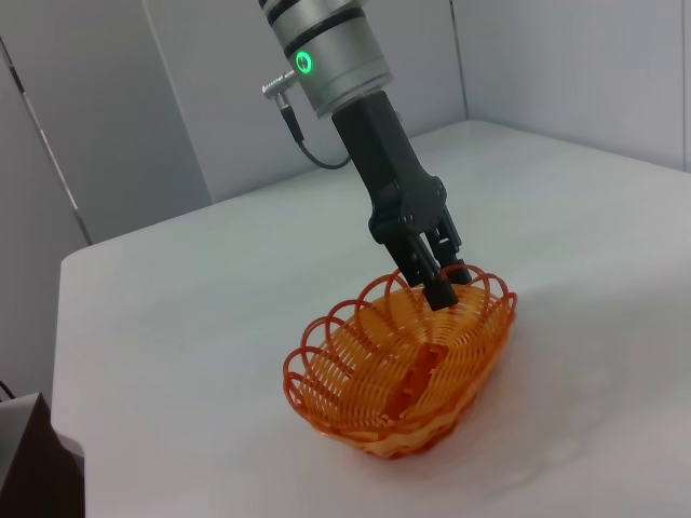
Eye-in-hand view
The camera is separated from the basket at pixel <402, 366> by 42.8 centimeters.
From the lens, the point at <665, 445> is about 33.0 centimeters away.
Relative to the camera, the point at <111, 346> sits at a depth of 57.0 centimeters.
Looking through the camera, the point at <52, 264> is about 115.9 centimeters away.
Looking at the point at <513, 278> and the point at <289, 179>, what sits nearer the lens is the point at <513, 278>.
